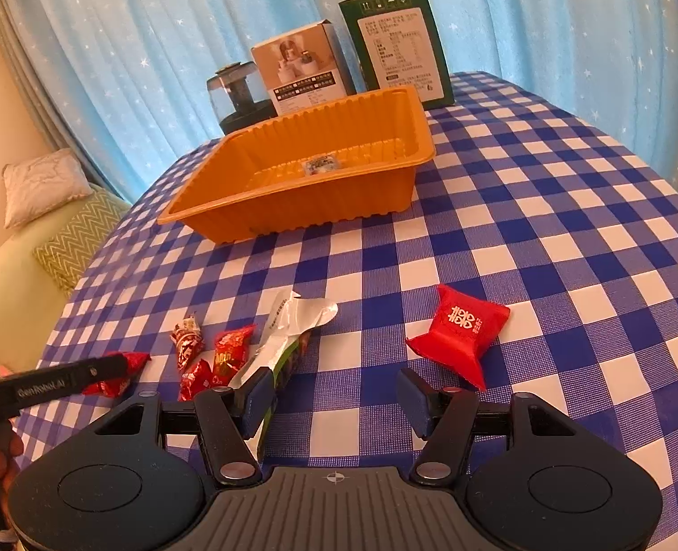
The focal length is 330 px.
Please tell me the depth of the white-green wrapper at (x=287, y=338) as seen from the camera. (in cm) It's roughly 20.6 cm from the lens.
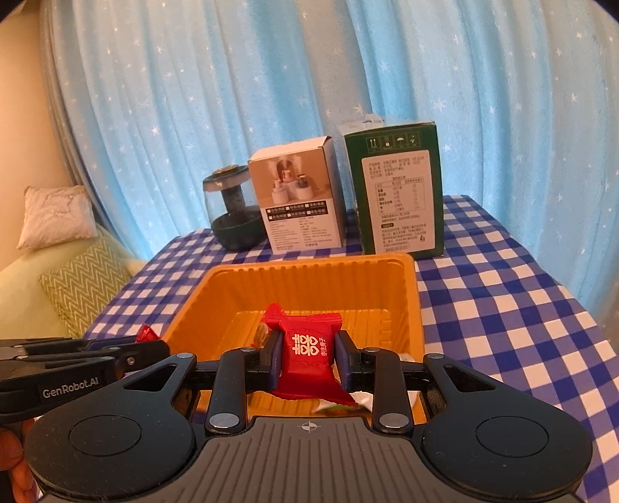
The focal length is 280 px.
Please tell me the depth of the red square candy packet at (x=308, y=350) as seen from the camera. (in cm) It's roughly 11.8 cm from the lens.
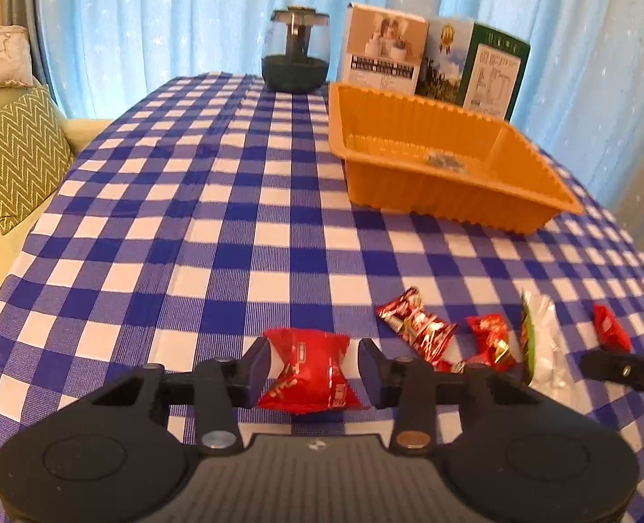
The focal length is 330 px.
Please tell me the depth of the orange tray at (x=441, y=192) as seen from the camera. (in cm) It's roughly 27.7 cm from the lens.
